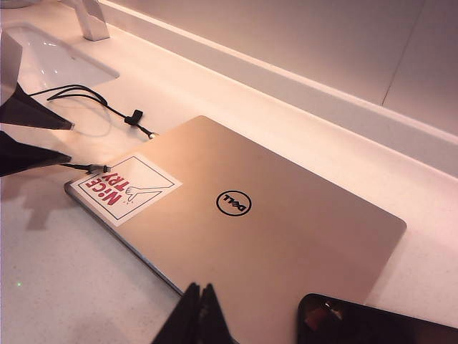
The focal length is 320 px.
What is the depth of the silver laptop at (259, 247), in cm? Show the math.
Actual span ≈ 30.4 cm
Opposite edges: (112, 169), (360, 302)
Span in pixels = sqrt((360 - 112)^2 + (302 - 169)^2) = 281 px
Distance = focal length * actual span / span in pixels = 320 * 30.4 / 281 = 34.6 cm
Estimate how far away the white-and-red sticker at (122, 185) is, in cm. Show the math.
Actual span ≈ 8.9 cm
Opposite edges: (93, 205), (156, 165)
Span in pixels = sqrt((156 - 93)^2 + (205 - 165)^2) = 75 px
Distance = focal length * actual span / span in pixels = 320 * 8.9 / 75 = 38.0 cm
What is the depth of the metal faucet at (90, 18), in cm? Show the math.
Actual span ≈ 5.4 cm
Opposite edges: (79, 22), (102, 15)
Span in pixels = sqrt((102 - 79)^2 + (22 - 15)^2) = 24 px
Distance = focal length * actual span / span in pixels = 320 * 5.4 / 24 = 72.0 cm
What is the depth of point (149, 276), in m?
0.32
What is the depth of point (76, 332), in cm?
27.3
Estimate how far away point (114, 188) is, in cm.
37.4
